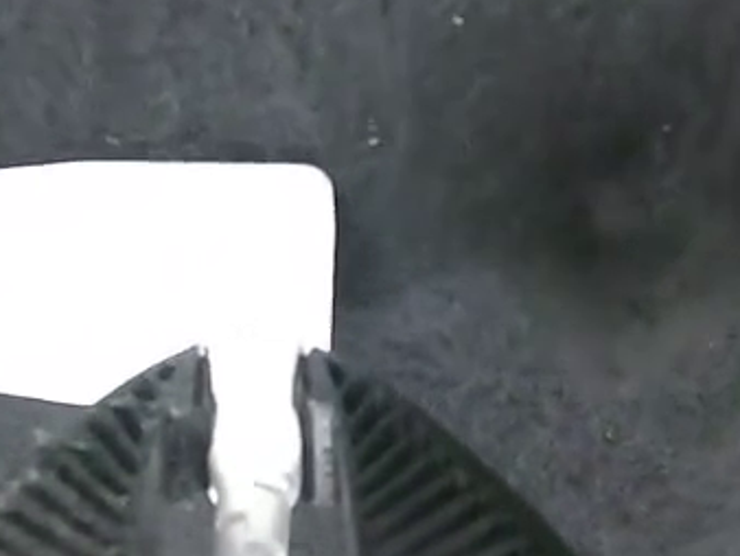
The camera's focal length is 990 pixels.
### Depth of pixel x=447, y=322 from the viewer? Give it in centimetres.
15.0 cm

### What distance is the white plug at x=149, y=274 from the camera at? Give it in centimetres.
13.4 cm

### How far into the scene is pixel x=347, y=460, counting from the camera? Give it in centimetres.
11.1 cm

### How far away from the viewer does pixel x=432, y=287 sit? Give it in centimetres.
14.6 cm

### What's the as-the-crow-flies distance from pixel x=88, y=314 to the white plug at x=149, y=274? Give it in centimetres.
1.1 cm

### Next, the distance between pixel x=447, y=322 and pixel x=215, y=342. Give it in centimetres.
3.6 cm

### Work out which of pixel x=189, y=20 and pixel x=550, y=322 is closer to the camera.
pixel x=189, y=20

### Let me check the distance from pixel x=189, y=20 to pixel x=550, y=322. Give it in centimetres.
6.9 cm

